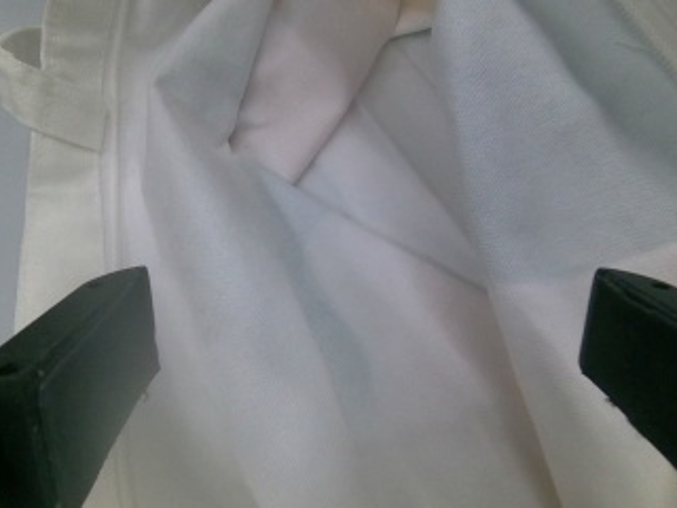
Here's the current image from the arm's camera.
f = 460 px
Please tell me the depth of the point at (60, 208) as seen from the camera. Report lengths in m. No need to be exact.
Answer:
The depth is 0.18 m.
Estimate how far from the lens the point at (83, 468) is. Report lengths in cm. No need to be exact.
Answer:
I'd say 7 cm.
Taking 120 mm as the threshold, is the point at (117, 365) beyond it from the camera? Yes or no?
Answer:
No.
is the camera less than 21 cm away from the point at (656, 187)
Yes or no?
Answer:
Yes.
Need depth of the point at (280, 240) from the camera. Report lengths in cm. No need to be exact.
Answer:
Approximately 17 cm.
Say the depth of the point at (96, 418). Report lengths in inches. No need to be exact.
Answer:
3 in.
